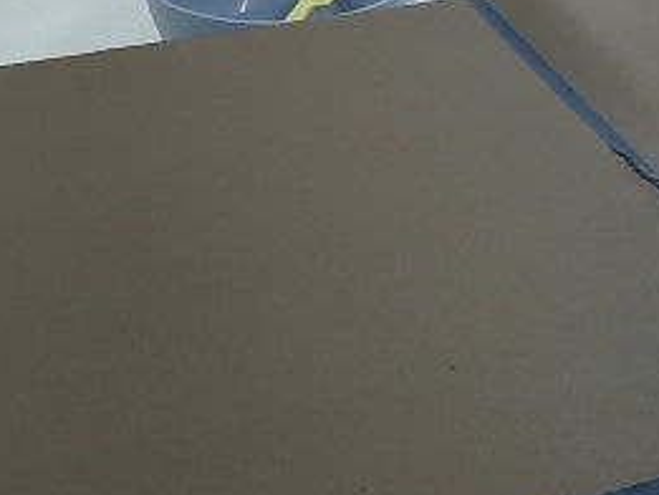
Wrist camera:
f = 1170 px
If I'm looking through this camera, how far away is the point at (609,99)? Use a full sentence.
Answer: The point at (609,99) sits 630 millimetres from the camera.
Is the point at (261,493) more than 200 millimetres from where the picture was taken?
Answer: Yes.
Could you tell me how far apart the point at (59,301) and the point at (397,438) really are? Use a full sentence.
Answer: distance from the point at (59,301) to the point at (397,438) is roughly 163 millimetres
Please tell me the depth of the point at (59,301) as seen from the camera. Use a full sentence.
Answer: From where the picture was taken, the point at (59,301) is about 506 millimetres away.
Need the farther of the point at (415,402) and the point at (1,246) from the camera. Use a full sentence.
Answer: In terms of distance to the camera, between the point at (415,402) and the point at (1,246) the larger belongs to the point at (1,246).
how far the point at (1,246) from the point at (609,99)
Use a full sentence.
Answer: Between the point at (1,246) and the point at (609,99), the distance is 324 millimetres.
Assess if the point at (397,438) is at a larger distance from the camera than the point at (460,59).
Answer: No.
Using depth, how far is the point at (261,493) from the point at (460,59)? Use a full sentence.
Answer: A straight line from the point at (261,493) to the point at (460,59) would be 333 millimetres long.
